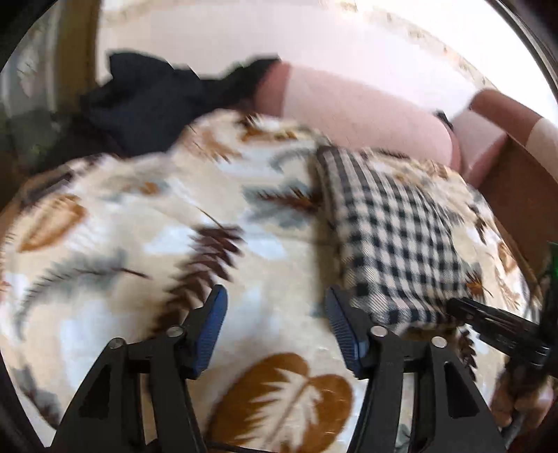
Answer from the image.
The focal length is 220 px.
Comparing the spot at pixel (377, 298) and the spot at pixel (312, 79), the smaller distance from the camera belongs to the spot at pixel (377, 298).
The photo places the spot at pixel (352, 375) at a depth of 17.1 cm.
Looking through the camera, the spot at pixel (307, 327) is about 20.4 cm away.
The spot at pixel (260, 375) sits 16.2 cm from the camera.
